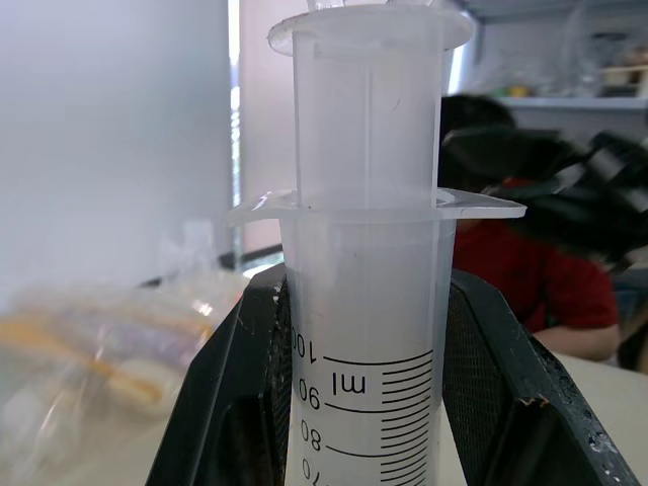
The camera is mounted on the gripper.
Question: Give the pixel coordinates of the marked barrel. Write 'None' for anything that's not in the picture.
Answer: (365, 325)

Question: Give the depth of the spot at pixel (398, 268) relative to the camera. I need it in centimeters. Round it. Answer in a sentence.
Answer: It's about 7 cm away.

